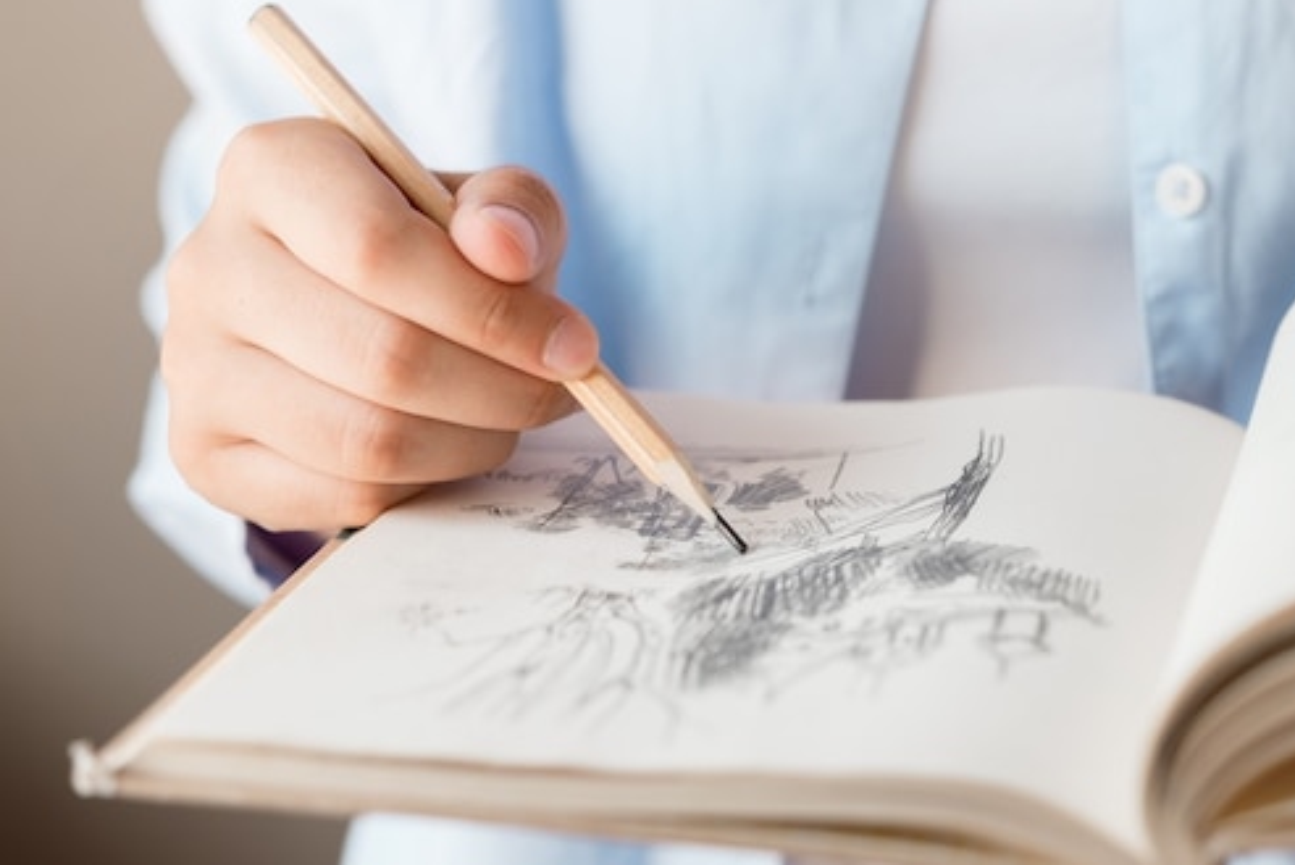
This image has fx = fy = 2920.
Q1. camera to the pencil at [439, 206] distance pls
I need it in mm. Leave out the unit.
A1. 650

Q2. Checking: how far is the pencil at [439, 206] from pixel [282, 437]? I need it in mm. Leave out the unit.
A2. 64

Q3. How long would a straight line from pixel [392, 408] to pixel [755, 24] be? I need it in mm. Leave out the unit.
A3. 173

